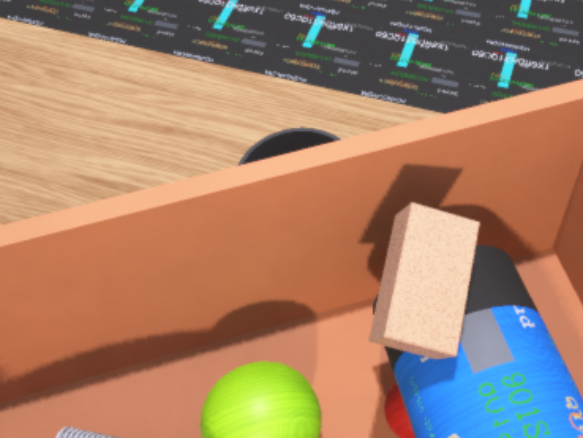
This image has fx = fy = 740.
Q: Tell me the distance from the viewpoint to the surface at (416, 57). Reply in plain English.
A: Its depth is about 170.8cm.
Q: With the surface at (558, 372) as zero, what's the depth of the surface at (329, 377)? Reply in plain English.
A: Something like 12.8cm.
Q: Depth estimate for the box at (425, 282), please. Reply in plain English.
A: Roughly 35.4cm.
